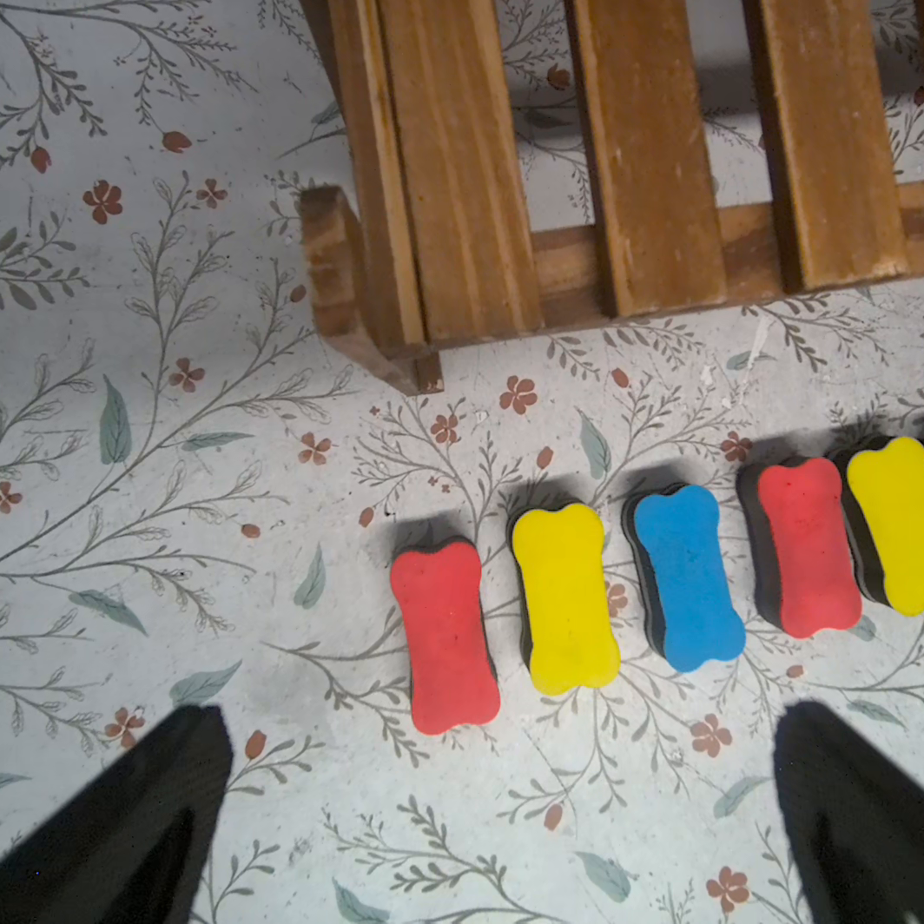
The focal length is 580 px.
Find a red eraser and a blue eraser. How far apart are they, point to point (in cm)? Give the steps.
Red eraser: at (437, 578), depth ≈ 23.6 cm
Blue eraser: at (692, 622), depth ≈ 24.4 cm
Difference in the image plane ≈ 10.7 cm
Depth difference = 24.4 - 23.6 = 0.8 cm
Straight-line distance = √(difference in the image plane² + depth difference²) = √(10.7² + 0.8²) = 10.7 cm
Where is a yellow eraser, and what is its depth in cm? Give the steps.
Pixel: (570, 643)
Opposite edges: (526, 604), (605, 594)
Size in pixels = √((605 - 526)² + (604 - 594)²) = 80 px
True size ≈ 3.3 cm
Distance from the camera = focal length · true size / size in pixels = 580 · 3.3 / 80 = 23.9 cm
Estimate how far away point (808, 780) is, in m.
0.086
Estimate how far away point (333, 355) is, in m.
0.256
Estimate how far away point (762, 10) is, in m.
0.119
